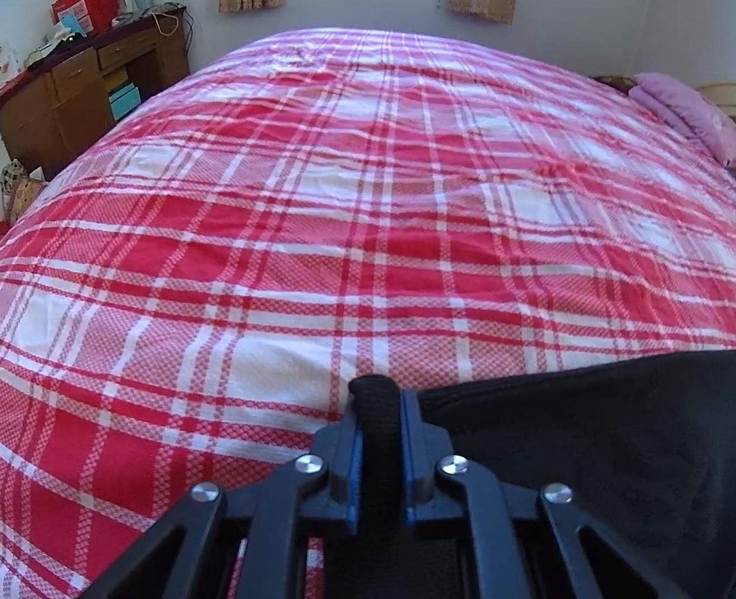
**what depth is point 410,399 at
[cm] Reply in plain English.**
It's 10.4 centimetres away.

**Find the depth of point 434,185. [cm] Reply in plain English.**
It's 25.4 centimetres away.

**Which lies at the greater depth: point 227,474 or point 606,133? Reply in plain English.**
I think point 606,133.

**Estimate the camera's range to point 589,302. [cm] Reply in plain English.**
I'd estimate 18.7 centimetres.

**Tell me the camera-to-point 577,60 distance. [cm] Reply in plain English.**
About 140.5 centimetres.

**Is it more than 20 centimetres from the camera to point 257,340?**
no

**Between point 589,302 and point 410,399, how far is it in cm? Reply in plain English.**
Straight line: 15.7 centimetres.

